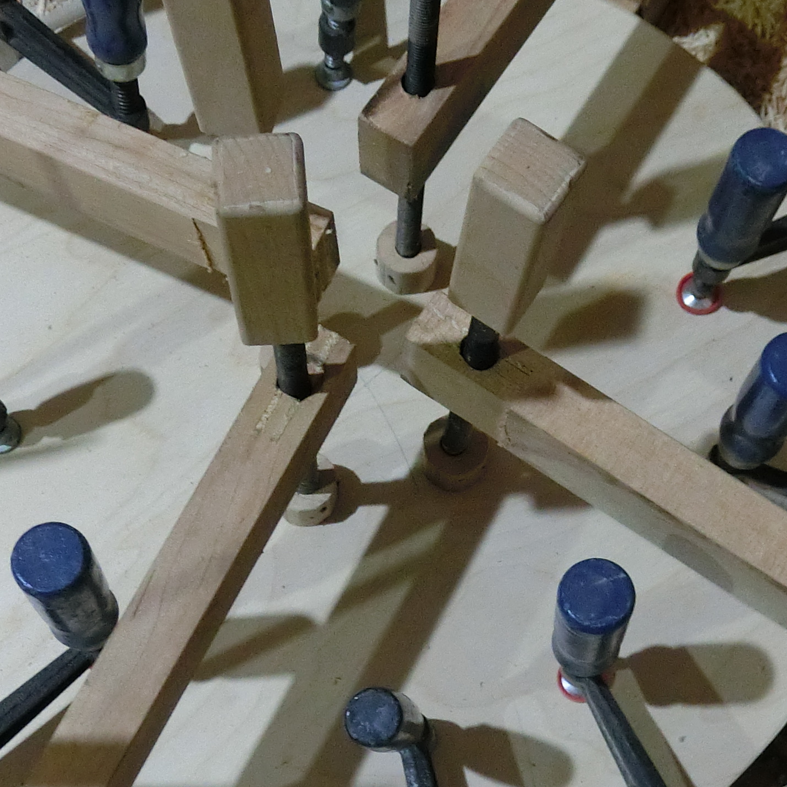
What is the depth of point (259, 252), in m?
0.56
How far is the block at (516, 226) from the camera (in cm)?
60.6
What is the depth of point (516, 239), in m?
0.59
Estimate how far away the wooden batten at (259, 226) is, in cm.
57.6
